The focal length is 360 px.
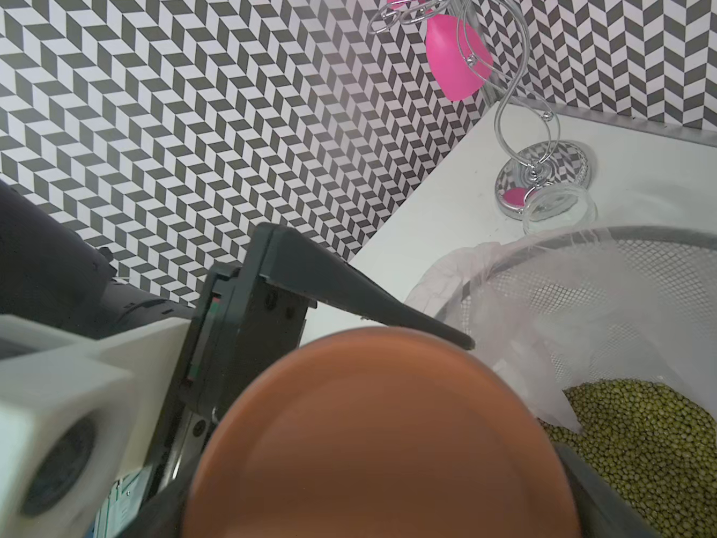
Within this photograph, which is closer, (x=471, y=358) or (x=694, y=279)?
(x=471, y=358)

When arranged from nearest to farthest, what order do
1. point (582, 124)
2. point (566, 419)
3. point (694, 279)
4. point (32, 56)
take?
1. point (694, 279)
2. point (566, 419)
3. point (32, 56)
4. point (582, 124)

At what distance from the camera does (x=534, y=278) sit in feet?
0.832

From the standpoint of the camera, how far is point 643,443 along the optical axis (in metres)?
0.321

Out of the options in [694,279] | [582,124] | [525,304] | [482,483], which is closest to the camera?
[482,483]

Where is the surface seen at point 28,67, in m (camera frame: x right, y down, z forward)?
(-0.440, -0.251, 0.470)

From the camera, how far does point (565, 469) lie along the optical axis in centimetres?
8.7

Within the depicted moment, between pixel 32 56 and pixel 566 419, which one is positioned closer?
pixel 566 419

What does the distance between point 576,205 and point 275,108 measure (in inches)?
20.08

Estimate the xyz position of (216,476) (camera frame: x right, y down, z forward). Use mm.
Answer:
(-32, 44, 82)

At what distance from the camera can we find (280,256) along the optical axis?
0.423ft

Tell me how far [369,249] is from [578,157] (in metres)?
0.387

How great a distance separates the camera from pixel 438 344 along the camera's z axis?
8.6cm

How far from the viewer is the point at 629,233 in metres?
0.219

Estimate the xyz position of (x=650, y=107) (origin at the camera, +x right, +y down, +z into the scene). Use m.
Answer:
(0.429, -0.224, 0.534)

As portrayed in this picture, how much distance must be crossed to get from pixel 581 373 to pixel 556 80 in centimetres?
52.1

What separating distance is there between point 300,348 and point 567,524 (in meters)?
0.067

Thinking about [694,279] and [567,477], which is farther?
[694,279]

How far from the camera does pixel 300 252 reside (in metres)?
0.131

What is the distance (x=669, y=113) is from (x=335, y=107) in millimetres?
519

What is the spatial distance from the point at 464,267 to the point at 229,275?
0.578 ft

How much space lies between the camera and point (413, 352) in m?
0.085

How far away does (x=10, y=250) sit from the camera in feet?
0.426
